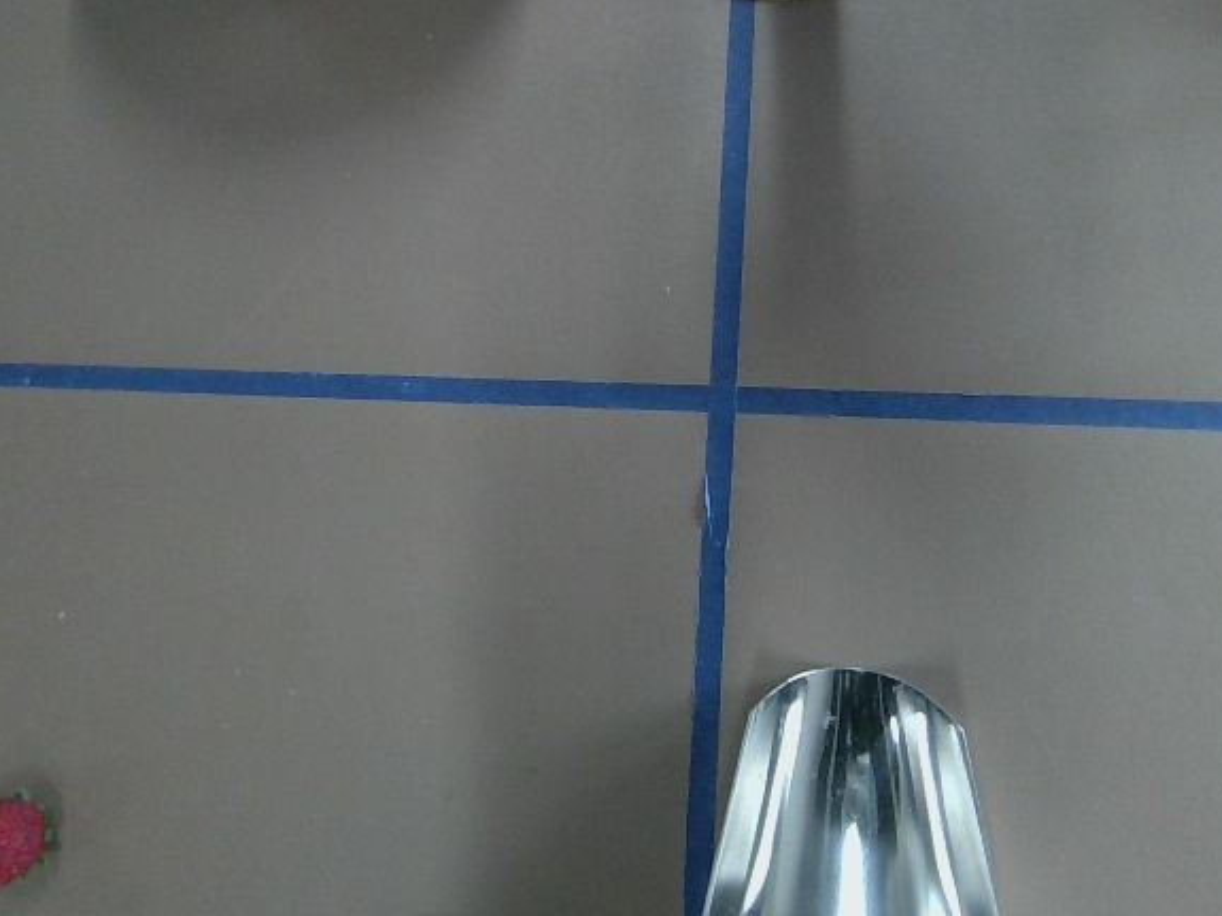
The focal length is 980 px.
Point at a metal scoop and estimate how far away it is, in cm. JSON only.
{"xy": [851, 819], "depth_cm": 32.2}
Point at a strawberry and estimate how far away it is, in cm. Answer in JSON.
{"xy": [24, 832], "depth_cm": 36.5}
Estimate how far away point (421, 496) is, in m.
0.38
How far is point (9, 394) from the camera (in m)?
0.41
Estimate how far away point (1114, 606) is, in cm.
33.9
